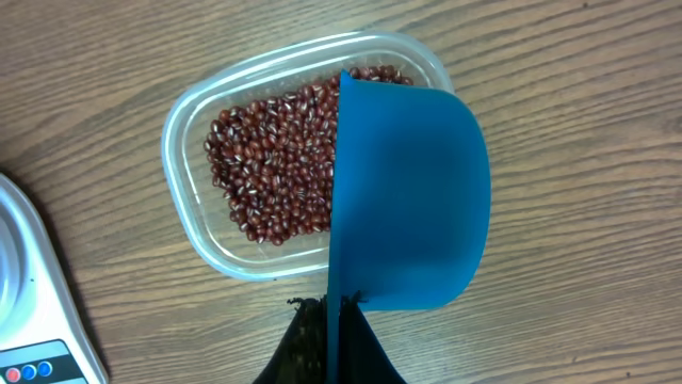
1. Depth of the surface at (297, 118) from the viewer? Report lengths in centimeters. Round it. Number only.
22
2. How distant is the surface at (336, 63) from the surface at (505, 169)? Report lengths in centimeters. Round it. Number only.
14
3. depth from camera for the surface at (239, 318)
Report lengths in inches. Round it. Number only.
11
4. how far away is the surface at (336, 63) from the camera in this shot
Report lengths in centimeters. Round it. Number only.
19
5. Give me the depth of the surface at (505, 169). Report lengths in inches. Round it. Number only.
10
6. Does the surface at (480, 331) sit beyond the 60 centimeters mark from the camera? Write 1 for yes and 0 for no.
0
